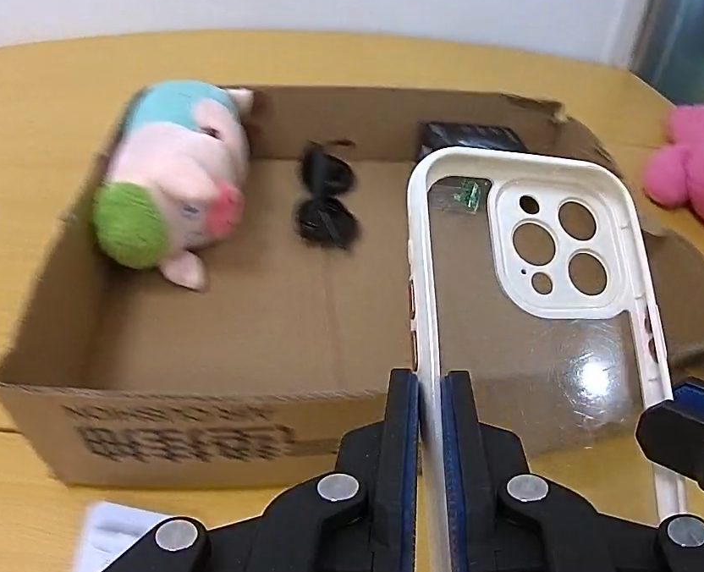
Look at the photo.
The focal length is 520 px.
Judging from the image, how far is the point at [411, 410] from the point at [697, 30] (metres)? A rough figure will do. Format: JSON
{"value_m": 1.17}

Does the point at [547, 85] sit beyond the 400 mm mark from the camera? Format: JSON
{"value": true}

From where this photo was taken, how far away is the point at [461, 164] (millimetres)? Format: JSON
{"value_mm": 155}

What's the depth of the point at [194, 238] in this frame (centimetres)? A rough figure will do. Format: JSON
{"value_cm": 37}

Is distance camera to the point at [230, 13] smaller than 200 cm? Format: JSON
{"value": true}

